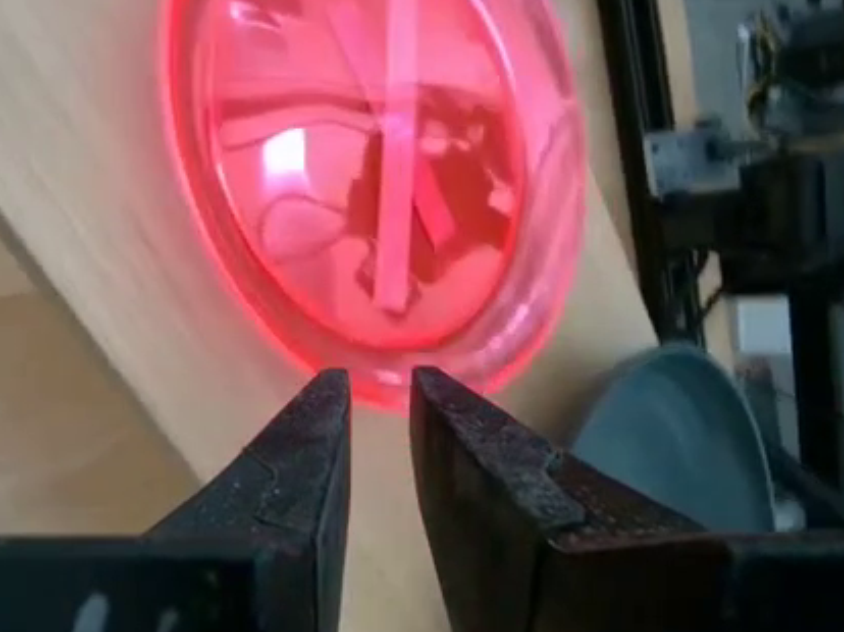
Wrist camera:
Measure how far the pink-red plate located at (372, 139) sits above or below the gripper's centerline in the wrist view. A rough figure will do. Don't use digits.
Three centimetres up.
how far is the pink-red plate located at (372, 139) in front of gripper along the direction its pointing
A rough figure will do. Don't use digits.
Nine centimetres.
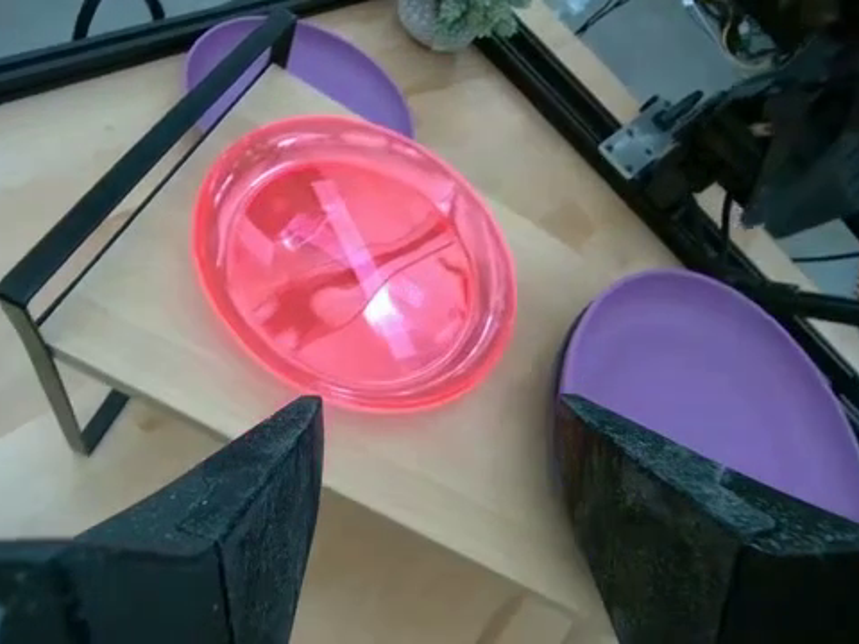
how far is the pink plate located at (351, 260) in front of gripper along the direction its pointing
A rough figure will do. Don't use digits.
Eighteen centimetres.
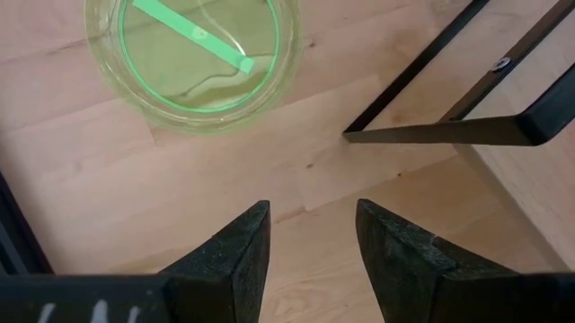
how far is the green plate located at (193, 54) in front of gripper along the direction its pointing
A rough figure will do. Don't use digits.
Fifteen centimetres.
